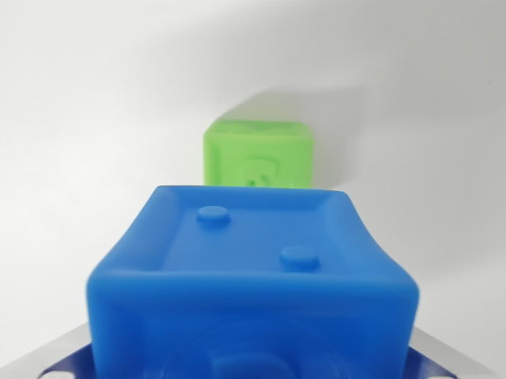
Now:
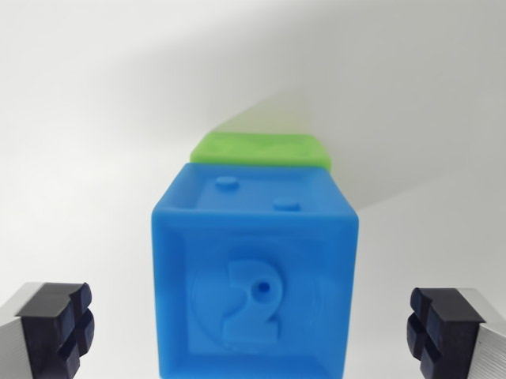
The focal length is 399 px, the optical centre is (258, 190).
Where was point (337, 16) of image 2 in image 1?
[320, 24]
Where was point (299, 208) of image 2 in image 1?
moved
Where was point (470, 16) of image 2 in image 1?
[429, 24]
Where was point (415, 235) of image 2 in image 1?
[387, 206]
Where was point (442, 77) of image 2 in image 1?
[407, 74]
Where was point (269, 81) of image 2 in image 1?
[266, 78]
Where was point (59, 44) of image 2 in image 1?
[94, 47]
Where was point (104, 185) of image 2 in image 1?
[129, 165]
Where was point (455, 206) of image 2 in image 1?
[420, 181]
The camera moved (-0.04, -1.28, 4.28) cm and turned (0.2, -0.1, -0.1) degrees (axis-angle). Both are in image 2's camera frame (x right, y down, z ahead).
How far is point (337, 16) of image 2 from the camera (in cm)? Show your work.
In image 1: (320, 24)
Lens distortion: small
Corrected for the turn = (320, 24) rotated by (-0.2, 0.1, 0.1) degrees = (321, 26)
Disparity in x = 321 - 337 = -16 px
Pixels from centre = 321 - 258 = 63 px
Depth = (focal length * move right - pixels from centre * move ahead) / disparity = (399 * (-0.04) - 63 * 4.28) / (-16) = (-15.96 - 269.64) / (-16) = -285.6 / (-16) = 17.9 cm
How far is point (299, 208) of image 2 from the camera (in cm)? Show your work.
In image 1: it moved, so can't triangulate
Estimated depth ~ 11.0 cm
